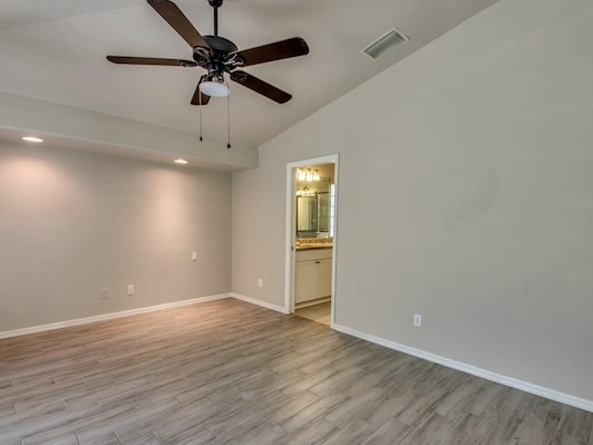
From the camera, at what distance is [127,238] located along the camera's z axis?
4.34 metres

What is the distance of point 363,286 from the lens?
3.67m

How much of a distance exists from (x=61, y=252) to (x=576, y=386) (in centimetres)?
517

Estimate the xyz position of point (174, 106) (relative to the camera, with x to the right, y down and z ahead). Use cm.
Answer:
(-134, -127, 354)

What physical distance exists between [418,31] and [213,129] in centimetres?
258

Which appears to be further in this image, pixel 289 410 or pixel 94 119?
pixel 94 119

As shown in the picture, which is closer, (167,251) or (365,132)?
(365,132)

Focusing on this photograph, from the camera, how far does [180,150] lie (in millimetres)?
4101

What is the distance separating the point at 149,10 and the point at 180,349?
2969 mm

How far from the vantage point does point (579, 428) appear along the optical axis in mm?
2142

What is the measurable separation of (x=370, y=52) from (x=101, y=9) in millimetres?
2216

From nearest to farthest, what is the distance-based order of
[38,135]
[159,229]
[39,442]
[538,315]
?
[39,442] < [538,315] < [38,135] < [159,229]

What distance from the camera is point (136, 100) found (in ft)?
11.0

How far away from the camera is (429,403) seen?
2.40m

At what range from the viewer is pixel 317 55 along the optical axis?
2.97 m

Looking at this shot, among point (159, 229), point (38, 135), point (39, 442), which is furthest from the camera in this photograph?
point (159, 229)

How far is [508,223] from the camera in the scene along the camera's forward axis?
8.81ft

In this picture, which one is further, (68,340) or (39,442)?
(68,340)

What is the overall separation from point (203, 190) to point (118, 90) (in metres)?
2.12

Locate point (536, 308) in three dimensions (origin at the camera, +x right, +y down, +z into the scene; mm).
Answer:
(1903, 681, 2558)

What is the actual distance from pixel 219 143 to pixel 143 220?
1.50 m

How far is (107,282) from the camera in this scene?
418cm

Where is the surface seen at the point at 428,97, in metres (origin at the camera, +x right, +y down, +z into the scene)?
(1.27, -1.20, 3.13)
